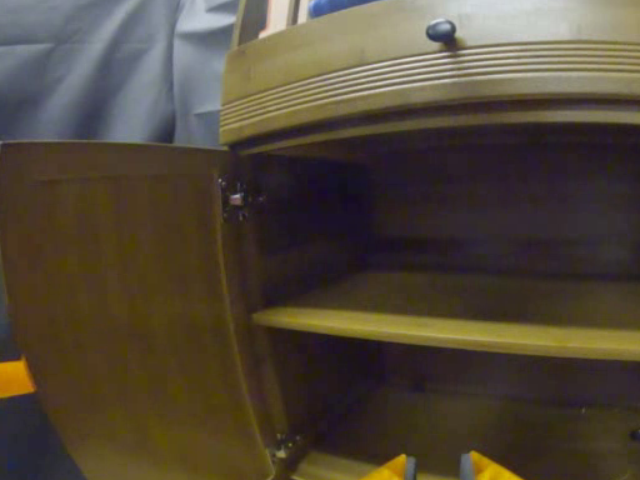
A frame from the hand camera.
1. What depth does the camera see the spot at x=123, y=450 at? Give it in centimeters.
Approximately 29 centimeters.
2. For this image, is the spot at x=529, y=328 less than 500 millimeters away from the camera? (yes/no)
Yes.
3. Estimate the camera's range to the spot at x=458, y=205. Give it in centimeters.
The camera is 60 centimeters from the spot at x=458, y=205.
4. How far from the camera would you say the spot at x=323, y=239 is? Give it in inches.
Estimated at 23 inches.
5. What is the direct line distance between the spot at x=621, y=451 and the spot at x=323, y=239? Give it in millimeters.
I'd say 586 millimeters.
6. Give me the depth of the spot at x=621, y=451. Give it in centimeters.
That's 39 centimeters.
